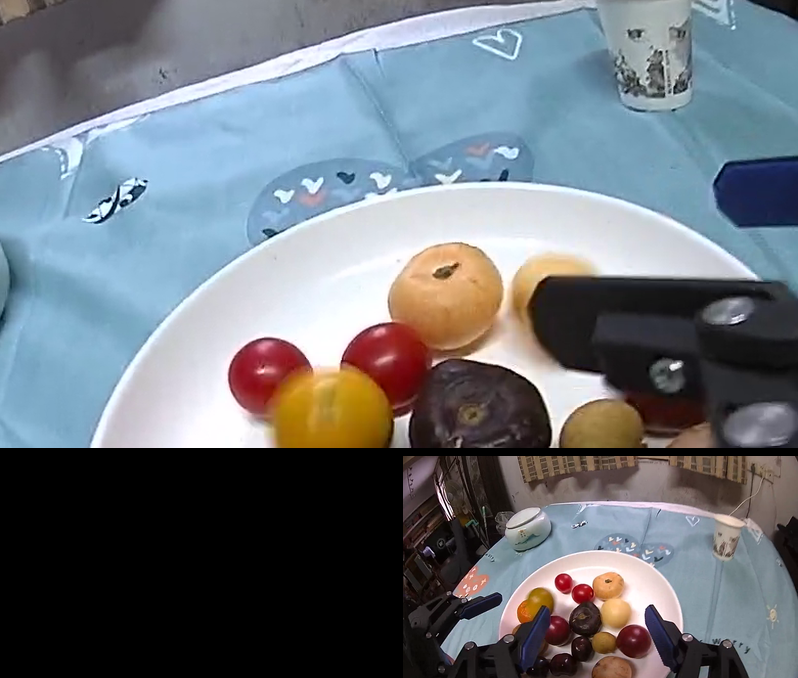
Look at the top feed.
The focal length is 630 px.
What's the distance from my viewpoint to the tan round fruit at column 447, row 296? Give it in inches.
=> approximately 8.9 inches
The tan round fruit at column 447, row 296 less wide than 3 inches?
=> yes
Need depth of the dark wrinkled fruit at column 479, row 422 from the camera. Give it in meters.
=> approximately 0.188 meters
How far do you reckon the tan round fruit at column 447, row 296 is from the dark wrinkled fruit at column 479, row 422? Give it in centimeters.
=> approximately 5.6 centimeters
